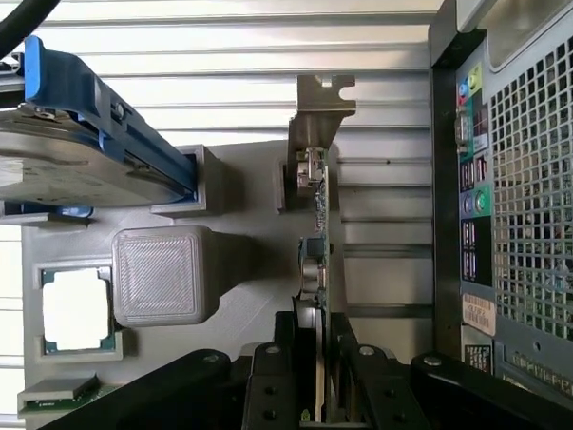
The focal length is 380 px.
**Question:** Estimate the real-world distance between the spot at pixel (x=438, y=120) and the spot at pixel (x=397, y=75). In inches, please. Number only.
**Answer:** 1.8

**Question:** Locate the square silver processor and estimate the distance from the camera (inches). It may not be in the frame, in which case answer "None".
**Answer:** (x=75, y=308), 9.3 inches

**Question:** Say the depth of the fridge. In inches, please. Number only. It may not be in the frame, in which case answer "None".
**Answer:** None

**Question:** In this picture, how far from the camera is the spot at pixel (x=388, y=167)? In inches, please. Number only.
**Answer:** 10.1

